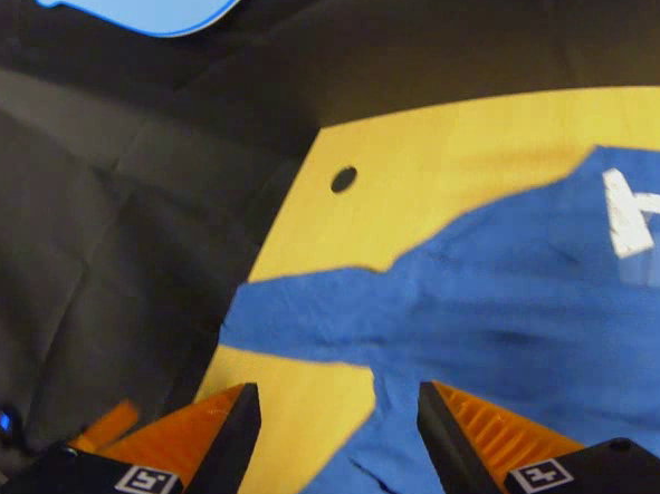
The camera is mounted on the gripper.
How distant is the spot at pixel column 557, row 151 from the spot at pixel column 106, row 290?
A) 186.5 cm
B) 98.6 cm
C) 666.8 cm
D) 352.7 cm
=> B) 98.6 cm
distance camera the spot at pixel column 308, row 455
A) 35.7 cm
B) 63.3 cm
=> A) 35.7 cm
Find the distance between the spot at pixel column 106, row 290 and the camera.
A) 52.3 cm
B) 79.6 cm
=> B) 79.6 cm
